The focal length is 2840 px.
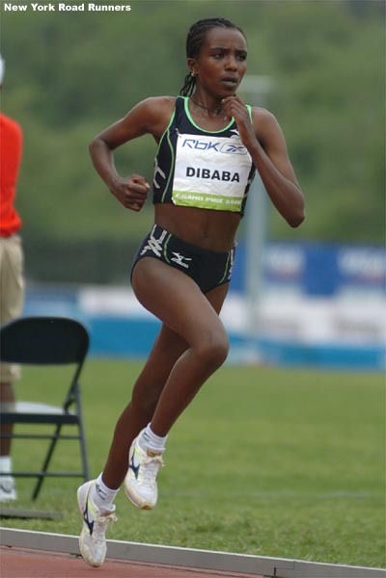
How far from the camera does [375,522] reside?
17906 mm

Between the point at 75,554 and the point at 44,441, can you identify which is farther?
the point at 44,441

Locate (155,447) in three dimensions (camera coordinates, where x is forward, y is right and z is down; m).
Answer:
(12.27, -0.16, 0.69)

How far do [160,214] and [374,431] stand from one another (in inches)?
923

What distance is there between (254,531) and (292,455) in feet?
43.3

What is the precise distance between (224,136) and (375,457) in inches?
669

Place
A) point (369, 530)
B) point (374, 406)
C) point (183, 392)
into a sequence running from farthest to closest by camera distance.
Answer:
point (374, 406) > point (369, 530) > point (183, 392)

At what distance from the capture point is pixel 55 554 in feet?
45.1

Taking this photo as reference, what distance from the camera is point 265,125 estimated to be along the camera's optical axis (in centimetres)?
1242

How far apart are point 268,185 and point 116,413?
2614 centimetres

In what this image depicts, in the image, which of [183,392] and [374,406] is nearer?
[183,392]

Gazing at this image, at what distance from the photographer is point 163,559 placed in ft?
42.7

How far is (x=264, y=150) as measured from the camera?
12453 mm

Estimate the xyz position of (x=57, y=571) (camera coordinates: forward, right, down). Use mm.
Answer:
(12703, -606, 1267)

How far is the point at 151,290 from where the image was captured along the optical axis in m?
12.5

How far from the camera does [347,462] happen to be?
27922 millimetres

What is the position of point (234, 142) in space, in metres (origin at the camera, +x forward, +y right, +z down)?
(12.42, 0.18, -0.64)

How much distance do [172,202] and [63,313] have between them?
62832mm

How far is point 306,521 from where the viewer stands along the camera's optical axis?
17.6 metres

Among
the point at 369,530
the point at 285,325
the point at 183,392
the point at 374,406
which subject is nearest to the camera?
the point at 183,392

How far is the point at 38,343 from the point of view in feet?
58.8

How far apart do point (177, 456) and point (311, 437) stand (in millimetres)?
5460
